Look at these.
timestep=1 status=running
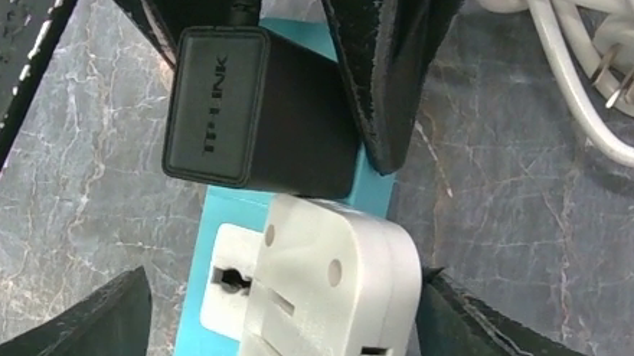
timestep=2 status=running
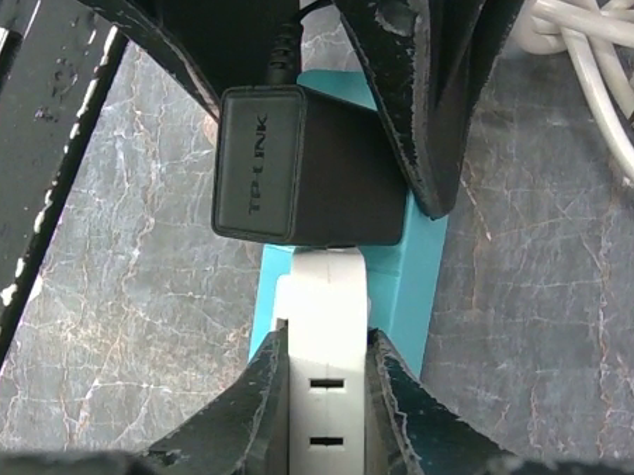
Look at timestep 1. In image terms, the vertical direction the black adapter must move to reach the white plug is down.
